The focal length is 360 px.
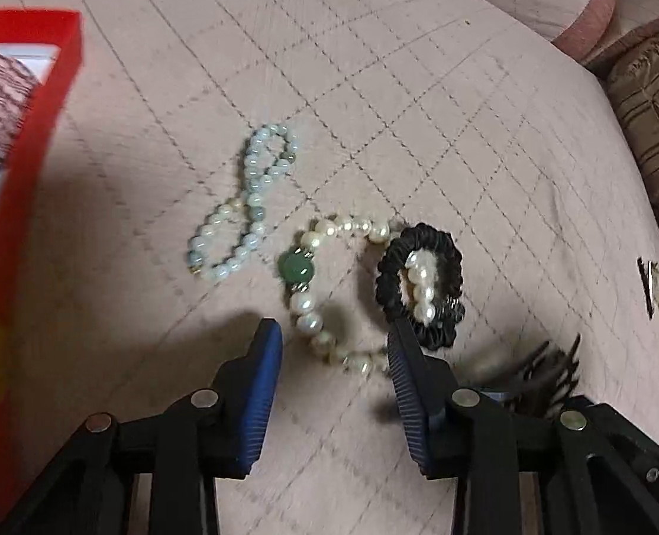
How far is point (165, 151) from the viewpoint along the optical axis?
0.13 m

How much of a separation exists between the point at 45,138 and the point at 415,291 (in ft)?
0.56

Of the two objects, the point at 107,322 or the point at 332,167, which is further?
the point at 332,167

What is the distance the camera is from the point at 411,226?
0.556ft

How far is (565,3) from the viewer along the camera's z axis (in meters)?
0.33

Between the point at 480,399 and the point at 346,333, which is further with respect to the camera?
the point at 346,333

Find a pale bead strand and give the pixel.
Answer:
[244,206]

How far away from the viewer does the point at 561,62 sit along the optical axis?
0.36m

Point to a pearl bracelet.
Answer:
[332,290]

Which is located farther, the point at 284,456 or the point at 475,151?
the point at 475,151

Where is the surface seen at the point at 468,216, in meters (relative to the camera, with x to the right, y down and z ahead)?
(0.076, -0.027, 0.188)

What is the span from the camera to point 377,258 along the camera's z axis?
158mm

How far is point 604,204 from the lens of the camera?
0.28 metres

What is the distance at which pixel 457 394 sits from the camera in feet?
0.27

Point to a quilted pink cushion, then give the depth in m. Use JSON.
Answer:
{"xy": [397, 77], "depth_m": 0.196}

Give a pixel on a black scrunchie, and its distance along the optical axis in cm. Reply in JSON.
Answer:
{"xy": [420, 276], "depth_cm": 16.0}

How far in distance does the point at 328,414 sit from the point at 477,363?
0.268 ft

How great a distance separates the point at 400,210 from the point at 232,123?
0.09 meters

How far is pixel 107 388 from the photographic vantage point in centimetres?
10.1

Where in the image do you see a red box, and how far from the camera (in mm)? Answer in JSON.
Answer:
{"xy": [24, 217], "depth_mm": 95}

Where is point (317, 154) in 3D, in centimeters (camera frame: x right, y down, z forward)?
(-0.6, -5.1, 15.8)

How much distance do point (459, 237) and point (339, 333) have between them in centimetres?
8.6
